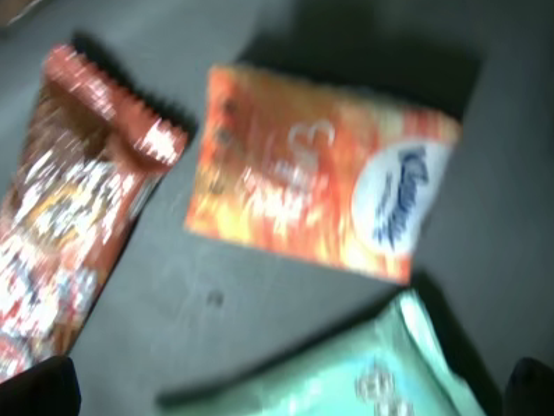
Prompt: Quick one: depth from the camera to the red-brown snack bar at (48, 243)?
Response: 0.161 metres

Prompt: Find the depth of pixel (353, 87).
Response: 0.148 metres

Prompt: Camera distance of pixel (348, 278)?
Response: 0.169 metres

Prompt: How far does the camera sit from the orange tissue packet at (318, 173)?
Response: 0.128 metres

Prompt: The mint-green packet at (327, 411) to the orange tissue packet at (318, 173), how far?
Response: 0.094 metres

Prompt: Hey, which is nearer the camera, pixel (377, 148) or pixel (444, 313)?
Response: pixel (377, 148)

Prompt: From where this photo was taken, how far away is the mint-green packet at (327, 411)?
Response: 0.166 metres

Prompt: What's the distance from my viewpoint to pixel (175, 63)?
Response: 0.153 metres

